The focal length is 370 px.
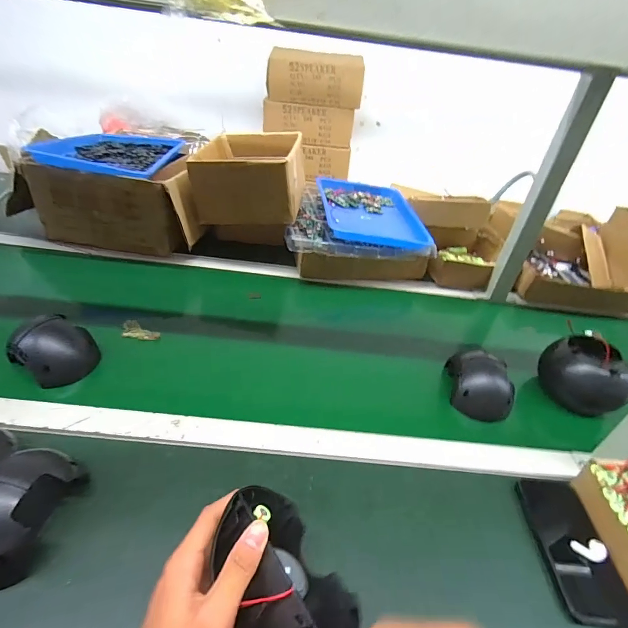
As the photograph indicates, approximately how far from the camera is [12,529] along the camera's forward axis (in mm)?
343

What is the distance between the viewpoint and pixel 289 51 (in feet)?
5.637

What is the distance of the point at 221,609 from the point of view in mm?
249

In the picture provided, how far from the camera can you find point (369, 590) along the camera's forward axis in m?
0.384

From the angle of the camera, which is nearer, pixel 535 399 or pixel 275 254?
pixel 535 399

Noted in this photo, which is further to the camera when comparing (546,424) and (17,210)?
(17,210)

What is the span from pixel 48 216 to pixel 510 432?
1.038 m

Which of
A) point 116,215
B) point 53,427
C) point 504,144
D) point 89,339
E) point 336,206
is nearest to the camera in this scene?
point 53,427

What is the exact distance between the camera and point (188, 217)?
0.819 metres

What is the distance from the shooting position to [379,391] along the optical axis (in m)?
0.722

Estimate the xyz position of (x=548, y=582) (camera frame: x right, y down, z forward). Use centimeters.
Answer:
(25.2, 28.9, 39.4)

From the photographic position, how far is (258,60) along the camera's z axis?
2024 mm

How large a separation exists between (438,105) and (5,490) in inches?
93.70

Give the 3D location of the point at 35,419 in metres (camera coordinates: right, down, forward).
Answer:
(-0.366, 0.140, 0.482)

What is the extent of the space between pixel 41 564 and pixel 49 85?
2.129m

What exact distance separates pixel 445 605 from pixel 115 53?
2446mm

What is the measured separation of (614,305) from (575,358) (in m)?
0.385

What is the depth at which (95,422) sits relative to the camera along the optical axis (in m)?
0.495

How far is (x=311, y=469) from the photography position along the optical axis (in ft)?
1.538

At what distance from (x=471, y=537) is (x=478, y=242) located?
0.828 meters

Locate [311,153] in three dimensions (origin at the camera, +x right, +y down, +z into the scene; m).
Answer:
(-0.014, -0.871, 1.985)

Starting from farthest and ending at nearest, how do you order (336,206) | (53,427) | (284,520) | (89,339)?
(336,206)
(89,339)
(53,427)
(284,520)
